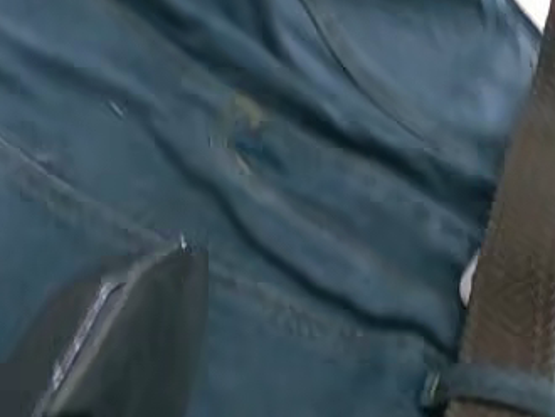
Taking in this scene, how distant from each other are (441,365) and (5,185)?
168 mm

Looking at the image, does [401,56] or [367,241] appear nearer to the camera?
[367,241]

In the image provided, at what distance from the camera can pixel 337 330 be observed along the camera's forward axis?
0.232 m

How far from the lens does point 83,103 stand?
0.940 ft

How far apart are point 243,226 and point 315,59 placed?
4.63 inches

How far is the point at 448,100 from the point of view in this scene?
34.8cm

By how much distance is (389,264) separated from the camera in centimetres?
25.4

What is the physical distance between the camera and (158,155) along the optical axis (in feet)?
0.905

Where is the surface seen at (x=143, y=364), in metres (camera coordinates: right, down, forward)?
(-0.015, 0.017, 0.076)

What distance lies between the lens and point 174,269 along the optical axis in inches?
3.52

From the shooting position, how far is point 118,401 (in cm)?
6.8

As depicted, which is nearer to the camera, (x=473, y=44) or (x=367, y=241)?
(x=367, y=241)

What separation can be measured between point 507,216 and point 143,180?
0.459 ft

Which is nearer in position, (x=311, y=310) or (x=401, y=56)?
(x=311, y=310)

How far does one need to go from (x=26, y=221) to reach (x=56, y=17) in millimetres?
116

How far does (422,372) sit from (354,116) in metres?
0.132

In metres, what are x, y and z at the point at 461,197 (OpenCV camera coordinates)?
(0.082, -0.005, 0.290)

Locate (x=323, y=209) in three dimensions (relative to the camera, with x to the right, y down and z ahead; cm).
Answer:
(1.9, 0.0, 26.6)

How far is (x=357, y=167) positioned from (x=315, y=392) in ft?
0.358

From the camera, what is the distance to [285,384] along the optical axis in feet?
0.702

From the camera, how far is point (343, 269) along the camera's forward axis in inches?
9.78
